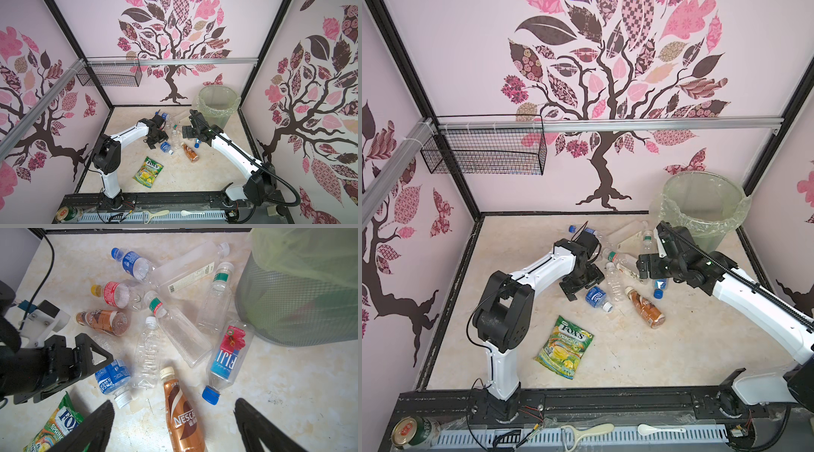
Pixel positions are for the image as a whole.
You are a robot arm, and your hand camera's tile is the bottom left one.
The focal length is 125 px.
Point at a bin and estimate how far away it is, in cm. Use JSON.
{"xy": [290, 306], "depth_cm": 17.0}
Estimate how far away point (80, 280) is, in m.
0.421
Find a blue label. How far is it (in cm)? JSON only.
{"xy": [112, 376], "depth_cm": 26.0}
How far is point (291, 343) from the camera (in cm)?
23.9
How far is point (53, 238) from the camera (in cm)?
50.2
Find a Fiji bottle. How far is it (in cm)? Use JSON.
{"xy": [226, 353], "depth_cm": 24.0}
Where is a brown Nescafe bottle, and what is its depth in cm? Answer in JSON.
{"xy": [182, 418], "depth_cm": 22.5}
